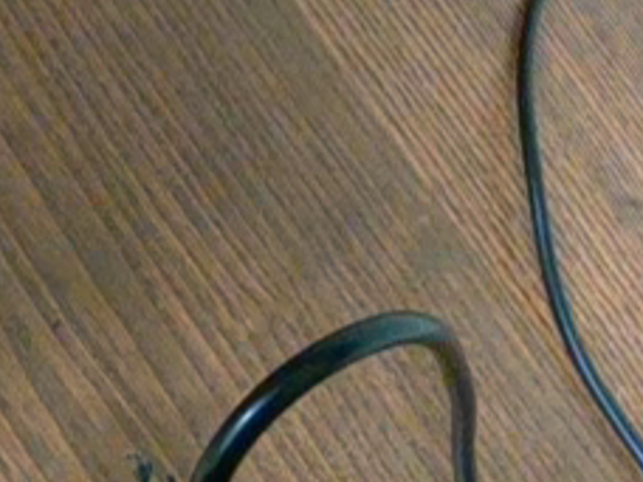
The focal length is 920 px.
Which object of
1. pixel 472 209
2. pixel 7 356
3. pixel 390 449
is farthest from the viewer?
pixel 472 209

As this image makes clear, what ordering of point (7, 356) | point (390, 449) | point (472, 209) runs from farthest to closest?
point (472, 209) > point (390, 449) > point (7, 356)

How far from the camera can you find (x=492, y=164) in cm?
20.5

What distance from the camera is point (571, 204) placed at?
21.1 centimetres

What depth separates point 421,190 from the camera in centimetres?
19.6

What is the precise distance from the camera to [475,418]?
0.19 meters

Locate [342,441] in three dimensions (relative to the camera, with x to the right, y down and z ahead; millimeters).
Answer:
(3, 38, 175)

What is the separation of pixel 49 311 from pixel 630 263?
12.9 cm

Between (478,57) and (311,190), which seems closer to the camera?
(311,190)

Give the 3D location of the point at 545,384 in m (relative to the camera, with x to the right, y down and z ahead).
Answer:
(0.045, 0.030, 0.196)

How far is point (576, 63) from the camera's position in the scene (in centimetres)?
22.2

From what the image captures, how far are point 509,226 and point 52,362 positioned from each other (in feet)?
0.33

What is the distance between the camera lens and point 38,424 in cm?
15.4

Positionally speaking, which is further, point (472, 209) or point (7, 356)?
point (472, 209)

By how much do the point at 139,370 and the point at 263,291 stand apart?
0.094 ft

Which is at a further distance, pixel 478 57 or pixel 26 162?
pixel 478 57

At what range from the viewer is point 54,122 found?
0.552 feet

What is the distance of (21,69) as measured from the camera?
16.8 centimetres

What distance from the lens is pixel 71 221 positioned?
6.49 inches

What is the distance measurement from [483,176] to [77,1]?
0.306 feet

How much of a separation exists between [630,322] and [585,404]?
2.3cm

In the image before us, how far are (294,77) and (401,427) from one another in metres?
0.07

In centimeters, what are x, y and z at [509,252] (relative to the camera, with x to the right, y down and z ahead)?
(3.9, 0.2, 20.1)
